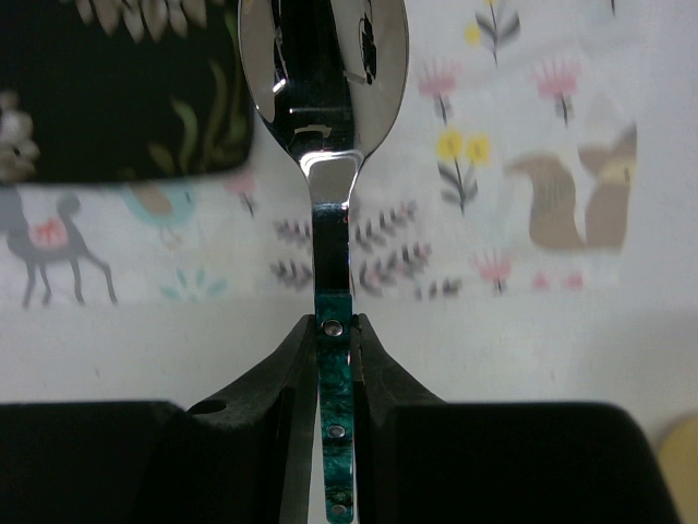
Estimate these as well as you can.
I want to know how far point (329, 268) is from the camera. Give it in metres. 0.13
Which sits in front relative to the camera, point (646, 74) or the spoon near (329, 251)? spoon near (329, 251)
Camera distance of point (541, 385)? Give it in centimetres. 25
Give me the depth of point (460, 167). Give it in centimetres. 22
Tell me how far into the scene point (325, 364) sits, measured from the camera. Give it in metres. 0.12
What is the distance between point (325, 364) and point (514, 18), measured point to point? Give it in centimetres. 18
